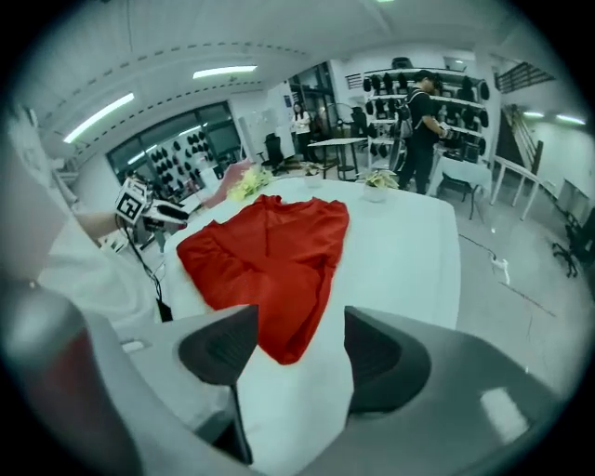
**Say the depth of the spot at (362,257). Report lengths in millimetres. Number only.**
218

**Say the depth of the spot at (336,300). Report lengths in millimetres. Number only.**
177

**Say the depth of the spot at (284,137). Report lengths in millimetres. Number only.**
3886

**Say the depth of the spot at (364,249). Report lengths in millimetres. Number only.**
229

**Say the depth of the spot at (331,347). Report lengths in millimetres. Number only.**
134

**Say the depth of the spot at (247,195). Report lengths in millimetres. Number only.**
559

